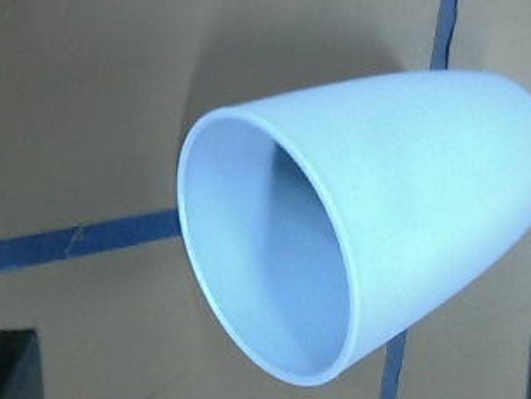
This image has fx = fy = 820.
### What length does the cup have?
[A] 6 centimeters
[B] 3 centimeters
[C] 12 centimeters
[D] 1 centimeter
[C] 12 centimeters

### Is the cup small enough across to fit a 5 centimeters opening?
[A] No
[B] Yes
[A] No

